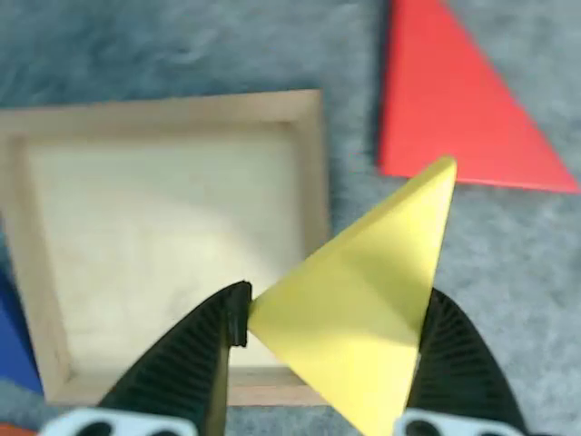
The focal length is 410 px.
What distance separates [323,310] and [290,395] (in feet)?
0.239

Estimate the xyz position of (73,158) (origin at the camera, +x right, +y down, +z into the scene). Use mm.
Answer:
(-85, -22, 153)

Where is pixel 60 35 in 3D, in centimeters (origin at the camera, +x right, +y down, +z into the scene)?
(-8.5, -6.5, 14.5)

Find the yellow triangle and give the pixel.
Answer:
[363, 336]

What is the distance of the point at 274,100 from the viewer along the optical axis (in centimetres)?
13.8

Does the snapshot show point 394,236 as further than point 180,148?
No

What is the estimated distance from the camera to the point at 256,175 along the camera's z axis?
0.491 feet

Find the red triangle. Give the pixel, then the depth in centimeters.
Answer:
(444, 118), 13.9 centimeters

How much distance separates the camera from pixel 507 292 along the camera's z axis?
0.157 metres

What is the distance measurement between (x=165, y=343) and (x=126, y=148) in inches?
3.47

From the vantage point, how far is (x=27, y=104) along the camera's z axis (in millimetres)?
151

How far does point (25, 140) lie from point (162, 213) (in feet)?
0.183

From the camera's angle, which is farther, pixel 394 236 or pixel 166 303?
pixel 166 303

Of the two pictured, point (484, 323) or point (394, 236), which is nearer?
point (394, 236)

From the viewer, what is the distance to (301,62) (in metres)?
0.142

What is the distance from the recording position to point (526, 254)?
15.3 cm

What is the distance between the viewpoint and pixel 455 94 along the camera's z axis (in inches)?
5.41

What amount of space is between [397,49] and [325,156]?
43 millimetres

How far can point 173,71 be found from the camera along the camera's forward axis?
14.6 cm
